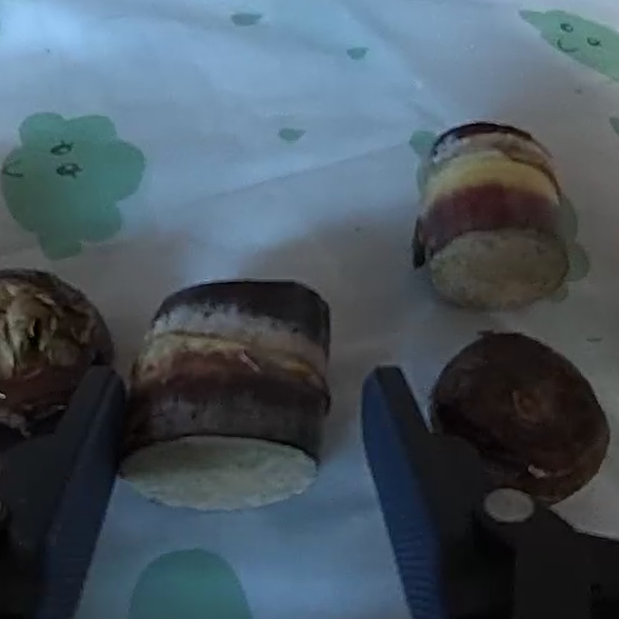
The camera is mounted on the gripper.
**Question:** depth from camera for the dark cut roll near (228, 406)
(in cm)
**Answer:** 10.4 centimeters.

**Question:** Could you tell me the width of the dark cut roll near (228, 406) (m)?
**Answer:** My estimate is 0.036 meters.

